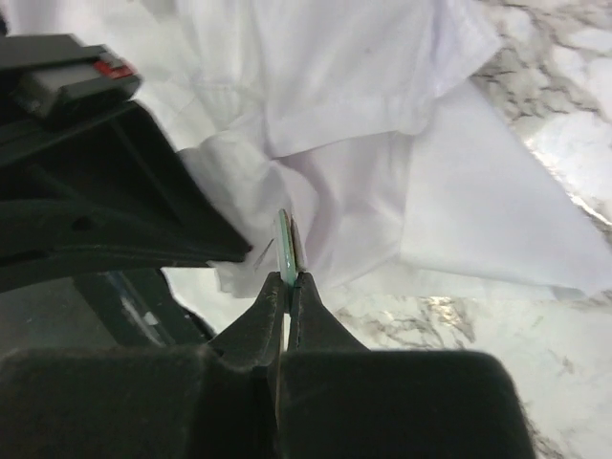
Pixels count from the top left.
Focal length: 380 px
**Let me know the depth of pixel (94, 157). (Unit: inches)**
That's 5.3 in.

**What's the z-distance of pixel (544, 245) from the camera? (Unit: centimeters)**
Depth: 22.3 cm.

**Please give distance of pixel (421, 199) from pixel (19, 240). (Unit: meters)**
They're about 0.197 m apart.

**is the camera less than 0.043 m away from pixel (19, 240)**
no

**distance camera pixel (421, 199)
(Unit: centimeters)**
Somewhere near 22.9 cm.

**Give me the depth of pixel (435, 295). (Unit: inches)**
The depth is 11.6 in.

